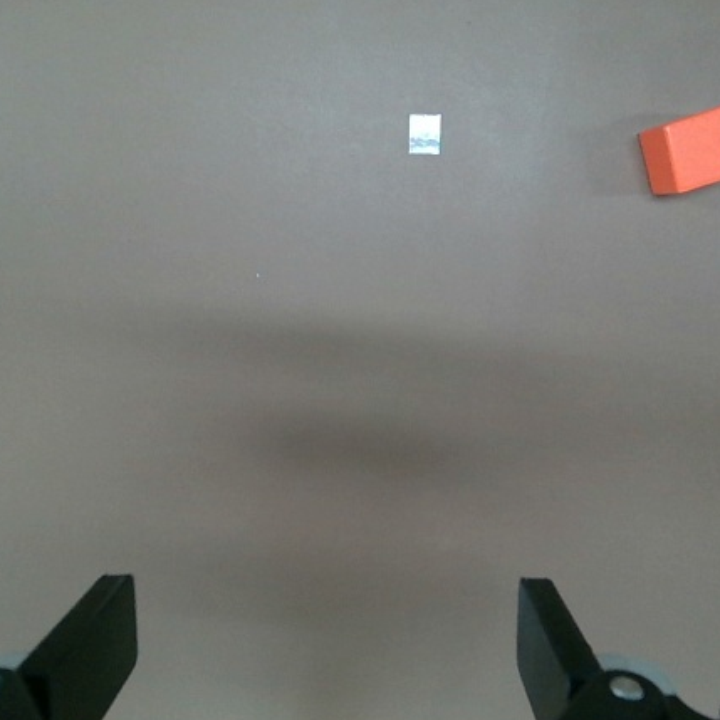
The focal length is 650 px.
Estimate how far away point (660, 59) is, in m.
0.481
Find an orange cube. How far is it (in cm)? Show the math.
Location: (692, 148)
Edges: (682, 117), (704, 186)
Size in pixels = sqrt((704 - 682)**2 + (186 - 117)**2) = 72 px
Real size ~ 5.1 cm
Depth = focal length * real size / size in pixels = 650 * 5.1 / 72 = 46.0 cm
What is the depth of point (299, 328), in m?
0.536
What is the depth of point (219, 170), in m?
0.509
